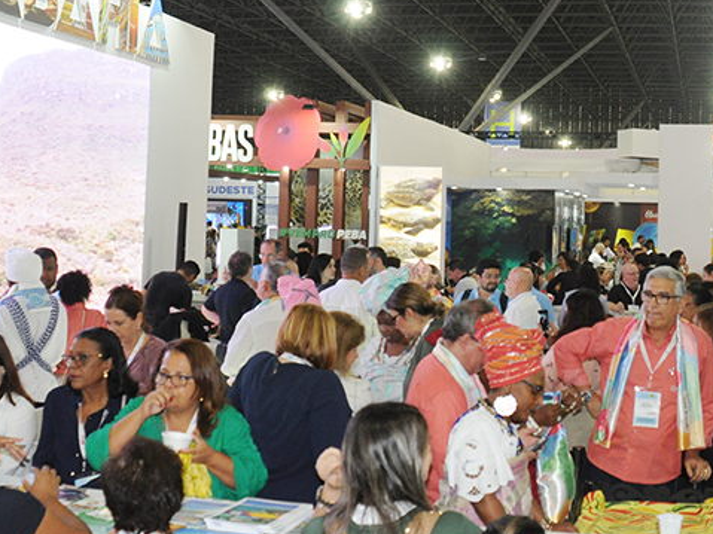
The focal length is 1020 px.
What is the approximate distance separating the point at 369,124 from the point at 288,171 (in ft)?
4.67

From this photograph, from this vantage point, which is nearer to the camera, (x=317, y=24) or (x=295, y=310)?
(x=295, y=310)

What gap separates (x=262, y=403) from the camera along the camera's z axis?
11.9 feet

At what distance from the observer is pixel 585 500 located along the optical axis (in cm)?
333

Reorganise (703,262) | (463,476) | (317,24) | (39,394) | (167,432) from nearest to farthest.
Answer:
(463,476), (167,432), (39,394), (703,262), (317,24)

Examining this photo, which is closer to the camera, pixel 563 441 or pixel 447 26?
pixel 563 441

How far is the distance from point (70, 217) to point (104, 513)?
5.47 metres

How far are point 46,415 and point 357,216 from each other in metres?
9.80

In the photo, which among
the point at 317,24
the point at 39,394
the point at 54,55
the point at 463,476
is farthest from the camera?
the point at 317,24

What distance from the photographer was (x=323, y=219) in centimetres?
1376

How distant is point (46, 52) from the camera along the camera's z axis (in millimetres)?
7823

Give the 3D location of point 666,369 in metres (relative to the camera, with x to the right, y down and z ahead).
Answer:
(1.21, 0.40, 3.88)

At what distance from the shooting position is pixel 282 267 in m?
6.45

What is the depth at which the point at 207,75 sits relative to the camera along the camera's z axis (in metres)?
10.3

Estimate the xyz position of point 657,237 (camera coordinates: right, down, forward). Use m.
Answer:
(4.17, -0.41, 13.80)

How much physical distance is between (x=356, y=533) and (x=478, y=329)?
135cm

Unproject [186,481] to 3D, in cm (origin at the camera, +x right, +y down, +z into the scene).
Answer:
(-53, 69, 340)

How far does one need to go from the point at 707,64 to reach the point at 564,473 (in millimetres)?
25119

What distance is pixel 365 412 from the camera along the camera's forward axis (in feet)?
7.51

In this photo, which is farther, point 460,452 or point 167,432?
point 167,432

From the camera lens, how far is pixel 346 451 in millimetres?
2266

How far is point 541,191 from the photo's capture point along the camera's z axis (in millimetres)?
12324

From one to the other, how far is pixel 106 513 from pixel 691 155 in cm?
1157
